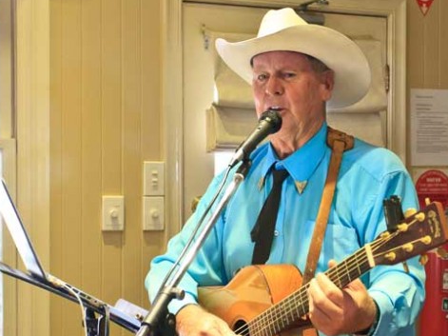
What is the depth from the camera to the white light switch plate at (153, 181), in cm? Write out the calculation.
Edge pixels: (153, 160), (153, 196)
Actual size across the line of sight ≈ 11.8 cm
Apparent size = 196 − 160 = 36 px
Focal length ≈ 920 px
Depth = focal length × actual size ÷ apparent size = 920 × 11.8 ÷ 36 = 301.6 cm
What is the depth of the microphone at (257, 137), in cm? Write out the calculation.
Edge pixels: (229, 166), (280, 116)
Actual size across the line of sight ≈ 14.3 cm
Apparent size = √((280 − 229)² + (166 − 116)²) = 71 px
Depth = focal length × actual size ÷ apparent size = 920 × 14.3 ÷ 71 = 185.3 cm
